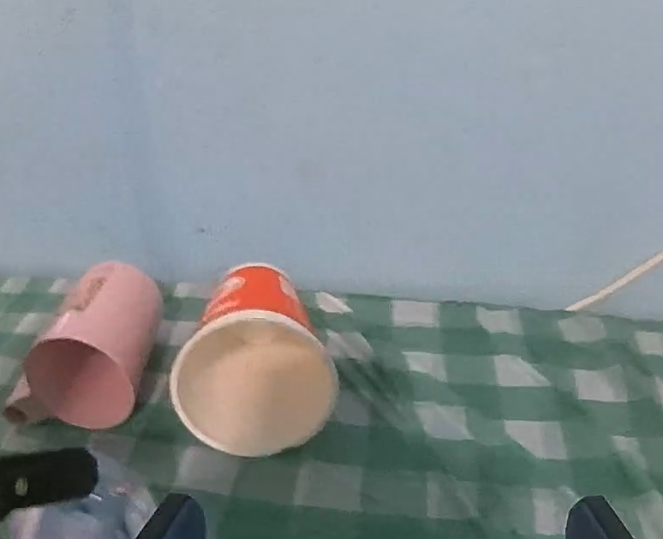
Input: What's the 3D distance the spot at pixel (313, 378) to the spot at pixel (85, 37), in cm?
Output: 31.3cm.
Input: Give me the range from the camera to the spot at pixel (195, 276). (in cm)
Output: 43.7cm.
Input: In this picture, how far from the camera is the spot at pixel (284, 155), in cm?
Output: 37.1cm.
